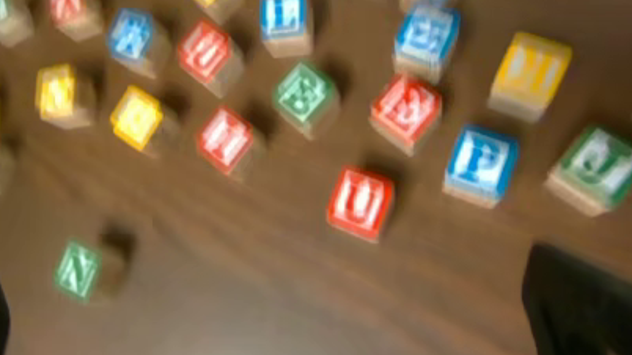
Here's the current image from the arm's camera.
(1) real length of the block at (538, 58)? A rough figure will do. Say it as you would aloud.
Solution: two inches
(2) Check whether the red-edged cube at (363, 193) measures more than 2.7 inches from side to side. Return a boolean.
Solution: false
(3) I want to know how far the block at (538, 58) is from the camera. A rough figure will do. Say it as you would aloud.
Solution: eleven inches
